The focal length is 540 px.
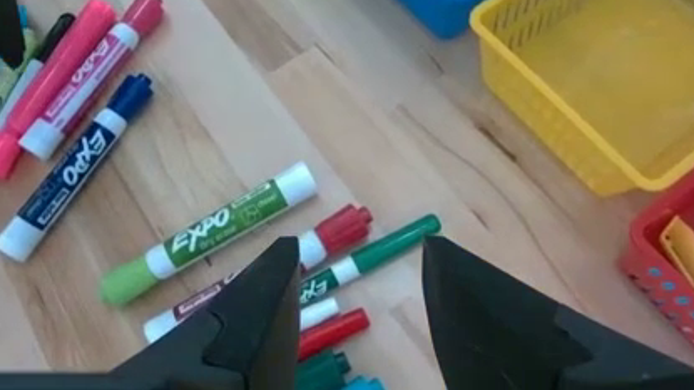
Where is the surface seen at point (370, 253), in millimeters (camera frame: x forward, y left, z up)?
(269, -11, -28)

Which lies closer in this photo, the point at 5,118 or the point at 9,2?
the point at 9,2

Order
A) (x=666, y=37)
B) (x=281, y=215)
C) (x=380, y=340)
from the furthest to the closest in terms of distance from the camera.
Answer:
1. (x=666, y=37)
2. (x=281, y=215)
3. (x=380, y=340)

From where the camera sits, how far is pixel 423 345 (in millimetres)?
265

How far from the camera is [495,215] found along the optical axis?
0.932ft

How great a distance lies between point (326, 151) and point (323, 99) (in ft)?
0.106

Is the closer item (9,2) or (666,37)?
(9,2)

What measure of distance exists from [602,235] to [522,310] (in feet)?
0.748

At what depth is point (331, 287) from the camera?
0.266m

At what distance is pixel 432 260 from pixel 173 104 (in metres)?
0.252

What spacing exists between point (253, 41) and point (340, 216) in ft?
0.424

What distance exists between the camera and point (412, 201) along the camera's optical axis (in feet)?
0.945

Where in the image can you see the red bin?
(668, 216)

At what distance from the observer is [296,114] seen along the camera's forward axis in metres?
0.307

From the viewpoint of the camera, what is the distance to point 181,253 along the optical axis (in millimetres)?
266

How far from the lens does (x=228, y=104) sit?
12.22 inches

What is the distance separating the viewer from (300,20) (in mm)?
327

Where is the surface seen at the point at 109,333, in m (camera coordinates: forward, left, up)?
(0.270, 0.120, -0.070)
